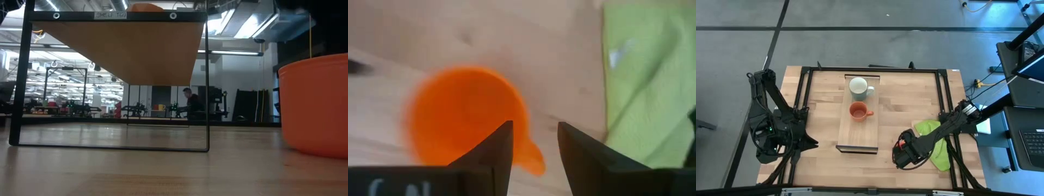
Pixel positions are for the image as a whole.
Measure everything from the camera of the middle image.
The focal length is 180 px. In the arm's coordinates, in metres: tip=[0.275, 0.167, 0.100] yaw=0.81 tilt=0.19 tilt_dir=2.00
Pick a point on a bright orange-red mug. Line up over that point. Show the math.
Bright orange-red mug: pixel (465, 116)
Going straight down, the gripper lands at: (525, 97)
Gap right in the image ≈ -0.064 m
Gap up in the image ≈ -0.014 m
Image right, in the arm's axes = (cos(yaw), sin(yaw)) = (cos(0.81), sin(0.81)) = (0.689, 0.724)
Image up, in the arm's axes = (-sin(yaw), cos(yaw)) = (-0.724, 0.689)
Move = gap right * image right + gap up * image up = -0.064 * (0.689, 0.724) + (-0.014) * (-0.724, 0.689) = (-0.034, -0.056) m
Goal = tip + move = (0.275, 0.167) + (-0.034, -0.056) = (0.241, 0.111) m
Length of the move = sqrt((-0.034)^2 + (-0.056)^2) = 0.066 m
Lined up to begin with (within 0.02 m)? 0.066 >= 0.02, so no
